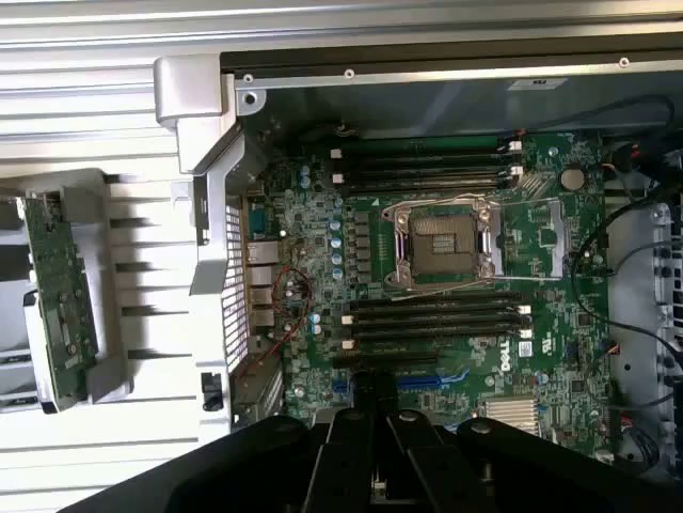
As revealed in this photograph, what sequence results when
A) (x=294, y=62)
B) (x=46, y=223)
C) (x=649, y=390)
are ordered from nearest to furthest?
1. (x=294, y=62)
2. (x=46, y=223)
3. (x=649, y=390)

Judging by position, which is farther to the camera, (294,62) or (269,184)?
(269,184)

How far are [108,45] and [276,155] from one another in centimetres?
18.4

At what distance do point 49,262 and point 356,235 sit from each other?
0.234m

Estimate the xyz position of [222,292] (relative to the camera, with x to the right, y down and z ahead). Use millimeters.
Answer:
(-59, 16, 211)

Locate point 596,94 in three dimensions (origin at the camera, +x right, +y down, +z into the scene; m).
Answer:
(0.153, -0.100, 0.249)

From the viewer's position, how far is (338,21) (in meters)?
0.365

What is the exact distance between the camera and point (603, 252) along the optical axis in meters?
0.357

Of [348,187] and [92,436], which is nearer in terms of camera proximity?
[348,187]

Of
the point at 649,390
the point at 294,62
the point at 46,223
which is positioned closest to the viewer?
the point at 294,62

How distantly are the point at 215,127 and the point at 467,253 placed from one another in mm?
234

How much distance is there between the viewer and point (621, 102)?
0.267m

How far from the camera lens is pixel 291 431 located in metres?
0.100

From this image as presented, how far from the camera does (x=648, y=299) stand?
356 millimetres

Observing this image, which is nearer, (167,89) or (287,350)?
(167,89)

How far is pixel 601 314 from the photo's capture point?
361 mm

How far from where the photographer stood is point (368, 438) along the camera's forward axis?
9.6 cm

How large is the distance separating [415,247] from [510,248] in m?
0.082

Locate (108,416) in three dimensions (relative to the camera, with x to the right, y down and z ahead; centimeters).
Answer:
(-21.3, 14.2, 38.1)

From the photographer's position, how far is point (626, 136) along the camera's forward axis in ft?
1.139

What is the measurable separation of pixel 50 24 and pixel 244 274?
0.292 m

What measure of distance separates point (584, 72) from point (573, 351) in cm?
24.3

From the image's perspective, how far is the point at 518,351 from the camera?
36.2 cm
